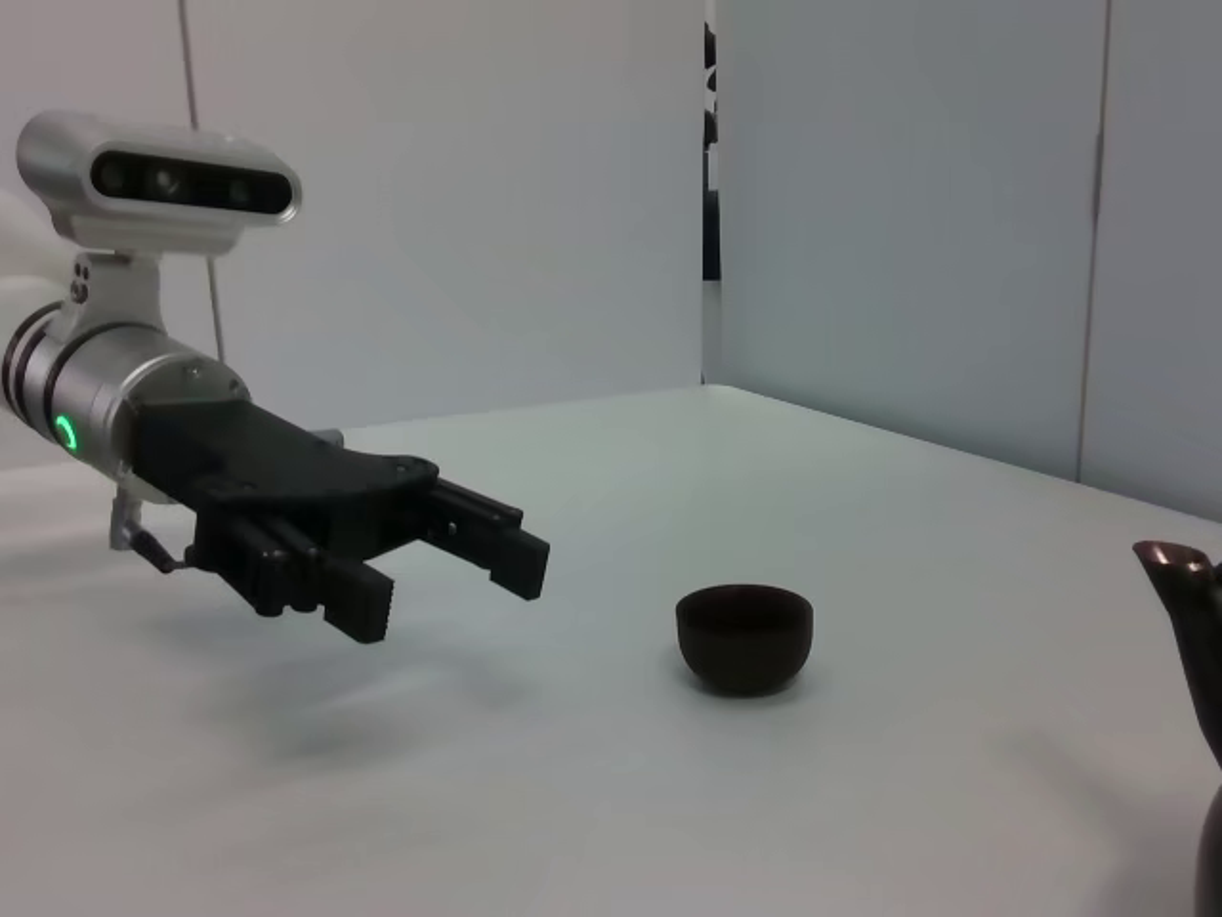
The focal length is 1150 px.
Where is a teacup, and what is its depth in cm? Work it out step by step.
Location: (745, 639)
Endpoints: (678, 640), (812, 640)
Apparent size = 812 - 678 = 134 px
True size ≈ 4.9 cm
Distance from the camera = focal length * true size / apparent size = 1150 * 4.9 / 134 = 42.1 cm
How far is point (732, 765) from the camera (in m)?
0.377
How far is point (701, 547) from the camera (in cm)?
59.0
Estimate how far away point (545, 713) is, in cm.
41.4
